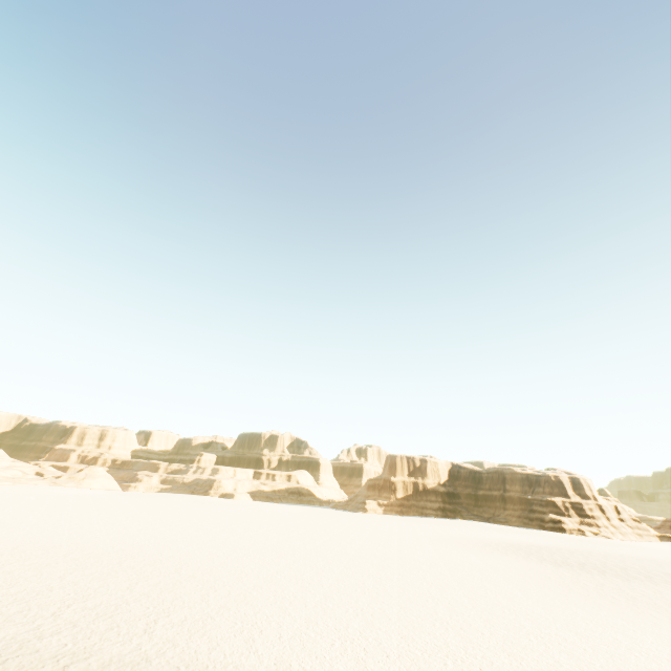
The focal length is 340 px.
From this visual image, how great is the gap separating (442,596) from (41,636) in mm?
17774

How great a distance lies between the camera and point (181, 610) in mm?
13234

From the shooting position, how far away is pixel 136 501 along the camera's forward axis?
2409 inches

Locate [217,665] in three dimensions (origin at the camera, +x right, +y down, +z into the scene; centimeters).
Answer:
(-336, 941, 957)

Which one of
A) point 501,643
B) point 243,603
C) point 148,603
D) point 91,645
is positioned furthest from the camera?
point 243,603

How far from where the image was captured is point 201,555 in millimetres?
23141

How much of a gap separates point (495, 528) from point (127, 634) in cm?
7542

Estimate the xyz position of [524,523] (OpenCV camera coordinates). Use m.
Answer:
(43.43, 43.19, 77.00)

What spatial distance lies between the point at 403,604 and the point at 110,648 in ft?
41.0

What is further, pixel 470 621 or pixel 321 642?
pixel 470 621

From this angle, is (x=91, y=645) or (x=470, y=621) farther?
(x=470, y=621)

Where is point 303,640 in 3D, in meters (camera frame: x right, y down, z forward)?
(-1.11, 10.55, 11.62)

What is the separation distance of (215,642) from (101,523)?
30.1 meters

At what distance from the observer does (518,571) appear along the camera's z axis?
1070 inches

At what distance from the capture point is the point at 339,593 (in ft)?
56.4

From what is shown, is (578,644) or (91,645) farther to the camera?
(578,644)

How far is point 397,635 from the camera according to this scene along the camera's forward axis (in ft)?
41.6

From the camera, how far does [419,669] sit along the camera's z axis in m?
10.3

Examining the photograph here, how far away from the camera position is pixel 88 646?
9.97 metres

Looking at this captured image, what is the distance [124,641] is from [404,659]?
8870mm

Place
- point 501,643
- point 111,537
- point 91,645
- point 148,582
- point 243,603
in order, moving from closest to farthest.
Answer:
point 91,645, point 501,643, point 243,603, point 148,582, point 111,537

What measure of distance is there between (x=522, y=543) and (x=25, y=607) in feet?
185

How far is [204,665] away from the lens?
951 cm
